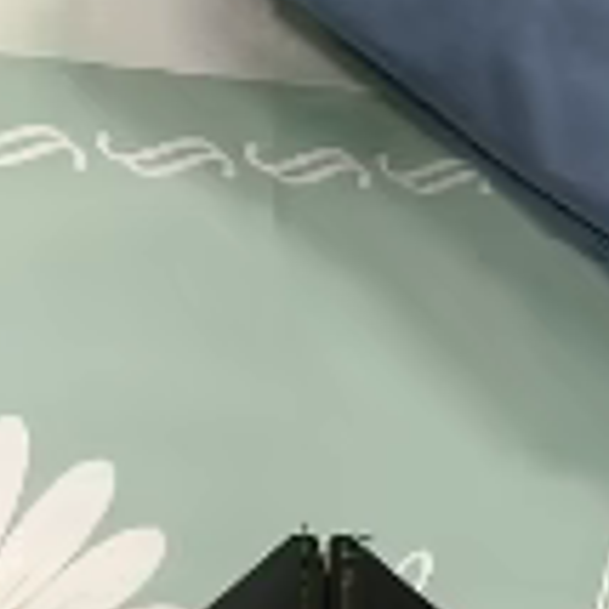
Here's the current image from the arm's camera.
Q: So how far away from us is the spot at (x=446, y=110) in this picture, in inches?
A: 13 inches.
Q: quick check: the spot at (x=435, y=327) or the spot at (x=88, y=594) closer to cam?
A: The spot at (x=88, y=594).
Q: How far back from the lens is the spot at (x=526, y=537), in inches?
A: 13 inches.
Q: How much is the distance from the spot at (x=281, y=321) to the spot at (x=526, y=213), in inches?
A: 3 inches.
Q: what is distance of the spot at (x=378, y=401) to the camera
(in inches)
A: 13 inches.
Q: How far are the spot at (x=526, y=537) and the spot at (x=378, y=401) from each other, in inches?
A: 2 inches.
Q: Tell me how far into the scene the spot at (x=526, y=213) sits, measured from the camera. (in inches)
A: 14 inches.
